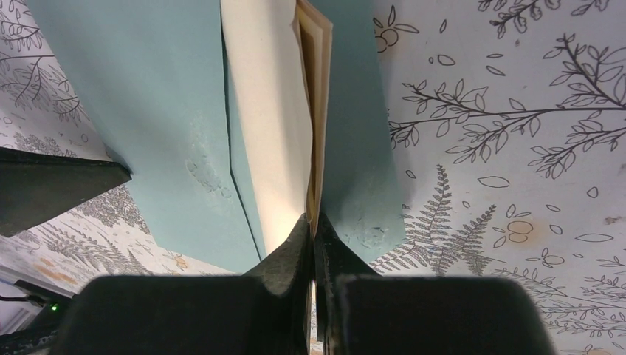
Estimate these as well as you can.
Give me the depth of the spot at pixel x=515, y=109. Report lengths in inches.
3.8 in, roughly.
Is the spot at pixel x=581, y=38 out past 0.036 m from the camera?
yes
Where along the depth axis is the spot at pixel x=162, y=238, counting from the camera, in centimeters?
23.9 cm from the camera.
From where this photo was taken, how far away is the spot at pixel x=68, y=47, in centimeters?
13.7 cm, roughly.
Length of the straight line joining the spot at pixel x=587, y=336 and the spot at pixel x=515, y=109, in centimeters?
The distance is about 14.3 cm.
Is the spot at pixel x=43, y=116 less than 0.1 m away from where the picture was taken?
no
